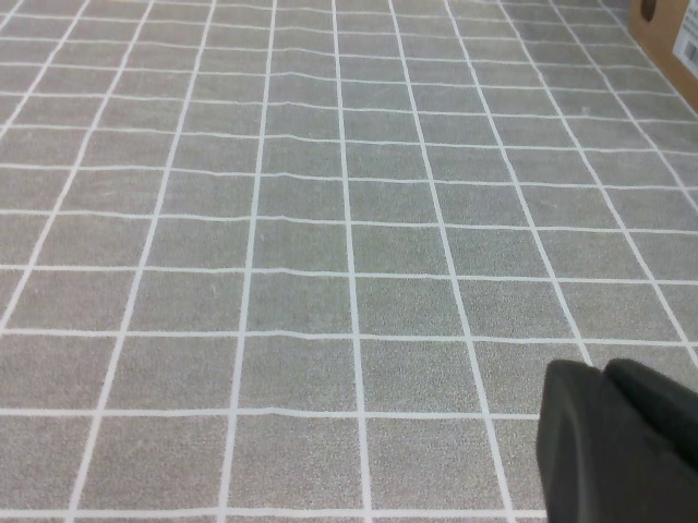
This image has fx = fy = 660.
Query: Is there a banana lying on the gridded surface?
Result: No, there is no banana in view.
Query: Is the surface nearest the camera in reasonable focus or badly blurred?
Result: In reasonable focus
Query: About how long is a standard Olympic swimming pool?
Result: 50 metres
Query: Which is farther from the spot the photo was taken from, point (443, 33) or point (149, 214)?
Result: point (443, 33)
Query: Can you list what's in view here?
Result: A grey surface with a white grid, part of a brown cardboard box with a white label, and a dark gripper part at the lower right edge.
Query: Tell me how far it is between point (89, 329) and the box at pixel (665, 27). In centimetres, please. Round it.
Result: 52
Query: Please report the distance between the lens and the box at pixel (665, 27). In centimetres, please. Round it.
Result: 56
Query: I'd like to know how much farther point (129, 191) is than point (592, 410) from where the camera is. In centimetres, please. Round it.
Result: 31
